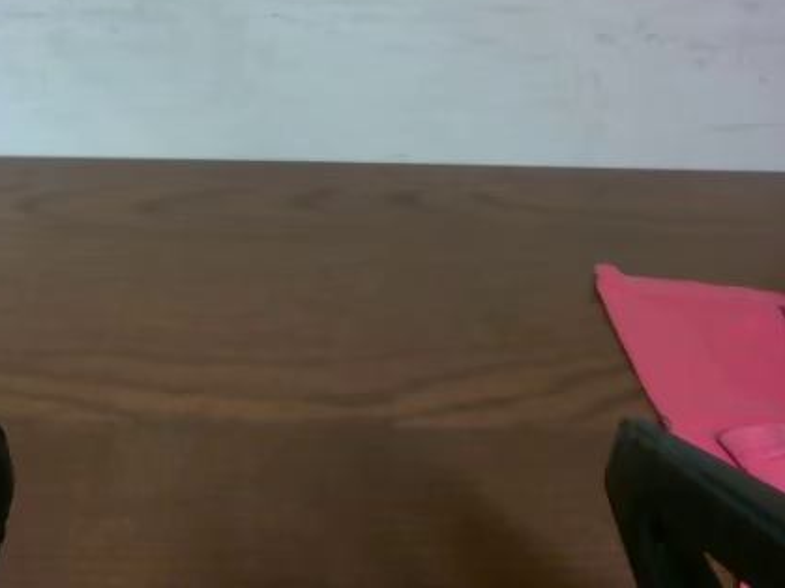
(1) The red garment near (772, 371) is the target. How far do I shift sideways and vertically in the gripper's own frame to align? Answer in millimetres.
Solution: Right 270 mm and down 138 mm.
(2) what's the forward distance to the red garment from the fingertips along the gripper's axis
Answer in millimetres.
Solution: Roughly 217 mm.
